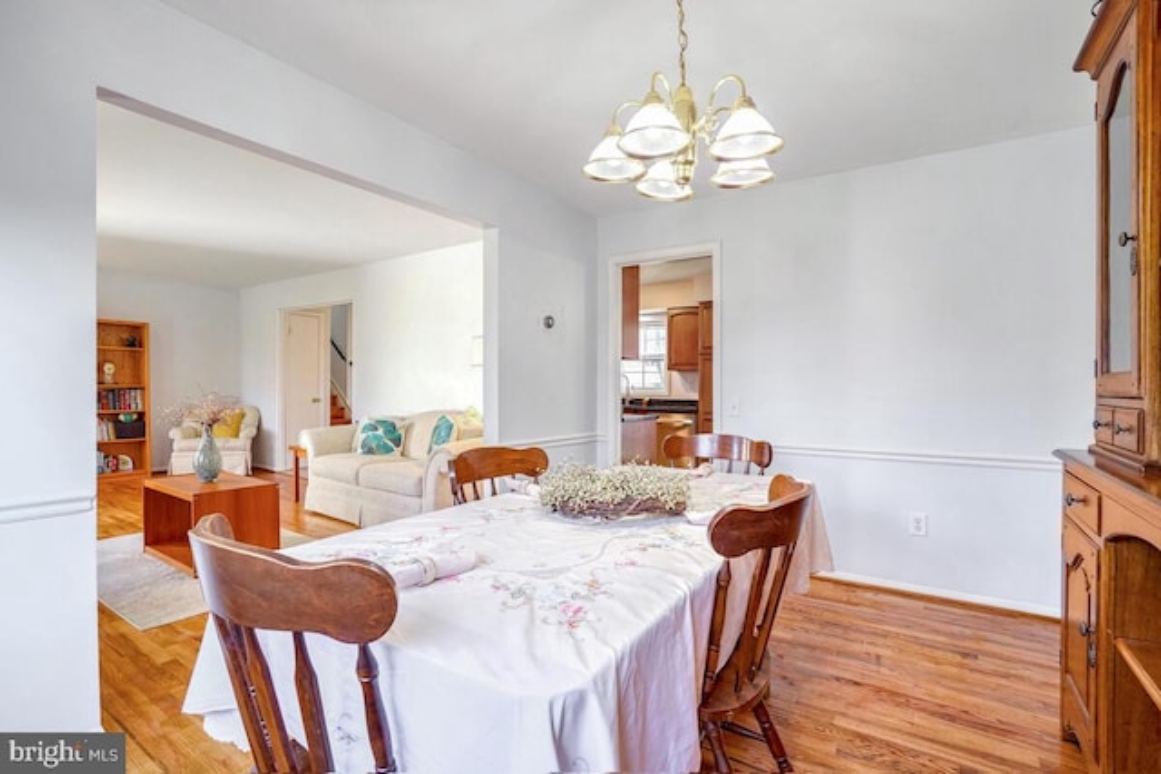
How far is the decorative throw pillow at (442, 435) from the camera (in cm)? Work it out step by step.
Edge pixels: (442, 414), (432, 452)
True span ≈ 32.0 cm
Span in the image = √((442 − 432)² + (452 − 414)²) = 39 px
Focal length ≈ 560 px
Depth = focal length × true span ÷ span in the image = 560 × 32.0 ÷ 39 = 459.5 cm
